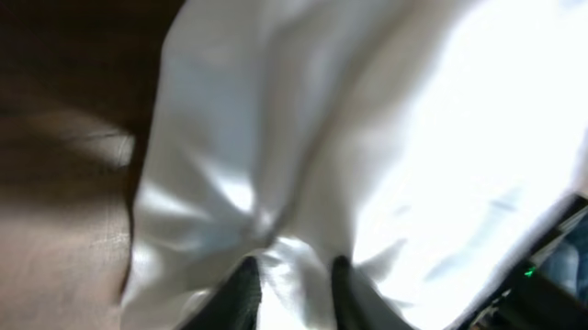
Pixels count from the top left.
| the spot at pixel <336, 115> distance from the white cloth near <294, 271> | 59 mm |
| depth at the white cloth near <294, 271> | 110 mm |
| larger camera distance the spot at pixel <351, 65> or the spot at pixel <572, 311> | the spot at pixel <572, 311> |
